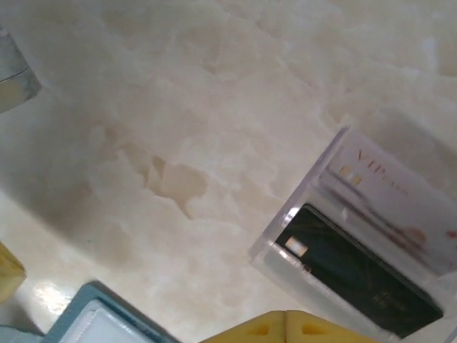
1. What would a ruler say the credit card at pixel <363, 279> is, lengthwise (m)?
0.085
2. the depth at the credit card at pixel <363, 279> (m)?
0.187
